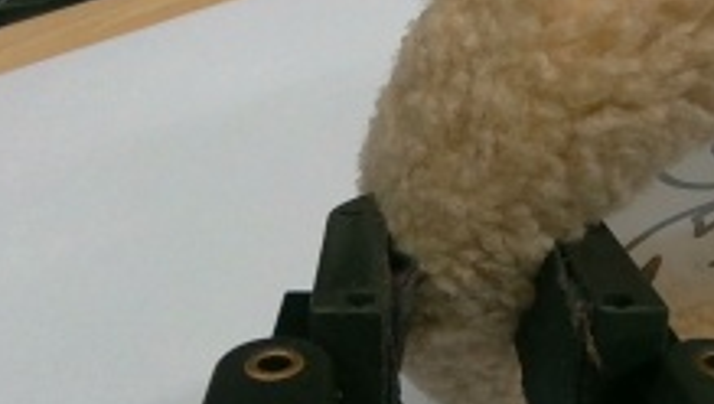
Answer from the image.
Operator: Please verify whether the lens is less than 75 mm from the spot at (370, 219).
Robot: no
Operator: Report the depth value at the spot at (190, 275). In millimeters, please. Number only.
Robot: 242
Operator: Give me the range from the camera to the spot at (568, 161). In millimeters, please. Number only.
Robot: 86
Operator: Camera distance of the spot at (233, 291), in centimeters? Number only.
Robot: 23
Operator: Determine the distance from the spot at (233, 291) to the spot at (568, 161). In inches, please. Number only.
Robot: 7
